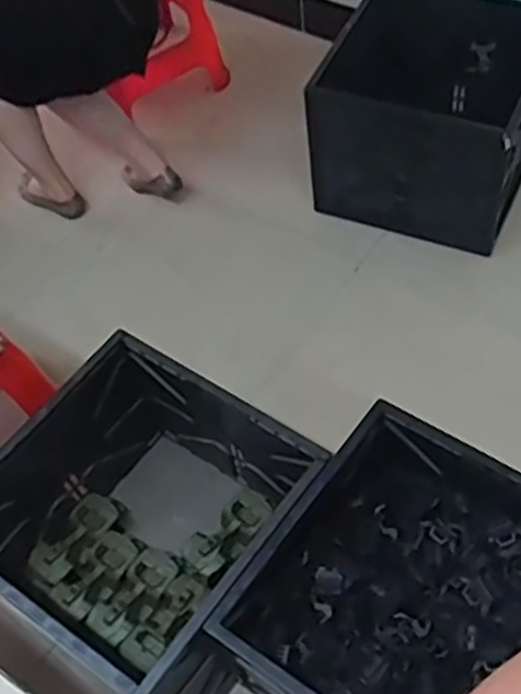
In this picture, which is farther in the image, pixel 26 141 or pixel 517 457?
pixel 26 141

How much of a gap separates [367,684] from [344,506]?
0.920ft

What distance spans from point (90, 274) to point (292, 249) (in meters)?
0.46

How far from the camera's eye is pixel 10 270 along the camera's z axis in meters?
1.84

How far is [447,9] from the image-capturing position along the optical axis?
169.4cm

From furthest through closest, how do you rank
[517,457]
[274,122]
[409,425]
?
[274,122] → [517,457] → [409,425]

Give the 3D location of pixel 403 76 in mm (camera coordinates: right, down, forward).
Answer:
(326, -609, 1845)

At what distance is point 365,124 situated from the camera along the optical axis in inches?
61.44

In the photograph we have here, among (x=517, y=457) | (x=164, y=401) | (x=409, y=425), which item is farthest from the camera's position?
(x=517, y=457)

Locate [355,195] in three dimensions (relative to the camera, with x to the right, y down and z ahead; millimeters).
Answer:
(202, -318, 1708)

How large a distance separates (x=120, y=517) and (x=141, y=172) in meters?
0.79

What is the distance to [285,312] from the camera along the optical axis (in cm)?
164.5

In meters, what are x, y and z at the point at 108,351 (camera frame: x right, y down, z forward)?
(-0.238, 0.010, 1.277)

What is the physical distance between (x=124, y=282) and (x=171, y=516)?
0.58 metres

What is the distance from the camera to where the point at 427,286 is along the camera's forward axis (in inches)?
66.00

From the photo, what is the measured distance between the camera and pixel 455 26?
1.71 metres

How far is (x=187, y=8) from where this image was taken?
1.93 metres

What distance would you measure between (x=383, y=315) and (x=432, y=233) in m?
0.20

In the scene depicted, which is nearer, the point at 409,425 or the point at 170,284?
the point at 409,425

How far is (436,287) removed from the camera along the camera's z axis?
1673 mm

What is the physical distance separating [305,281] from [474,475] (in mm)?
684

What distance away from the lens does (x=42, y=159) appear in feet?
5.89

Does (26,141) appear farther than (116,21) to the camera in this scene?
Yes
